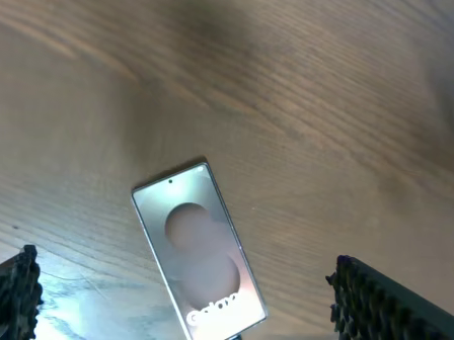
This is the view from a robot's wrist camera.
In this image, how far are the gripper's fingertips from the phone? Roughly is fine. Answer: 22 centimetres
